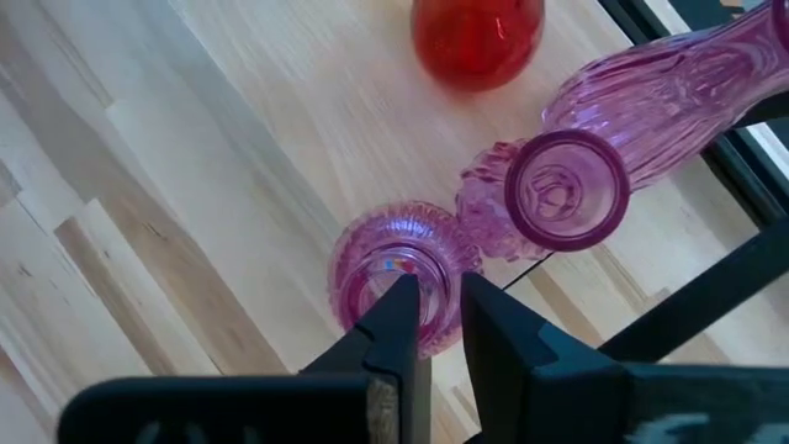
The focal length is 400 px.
Question: To make the ribbed pink vase at pixel column 661, row 94's bounding box enclose the red vase at pixel column 477, row 36 as well, do you extend it on the right or left side?
a: right
b: left
Answer: b

Question: If someone looked at this image through the back of the sheet, on which side of the ribbed pink vase at pixel column 661, row 94 would they see the red vase at pixel column 477, row 36, right or left?
a: left
b: right
Answer: b

